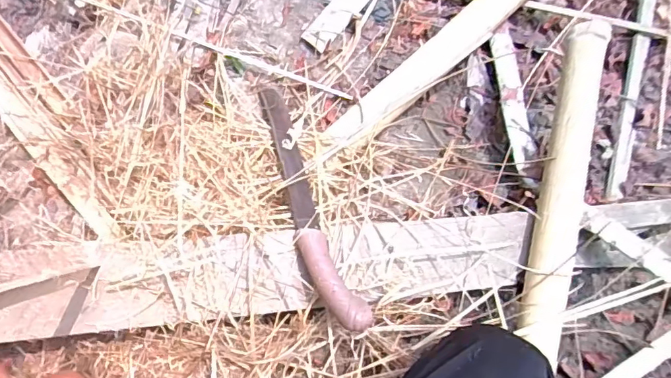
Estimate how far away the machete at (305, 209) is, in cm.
62.6
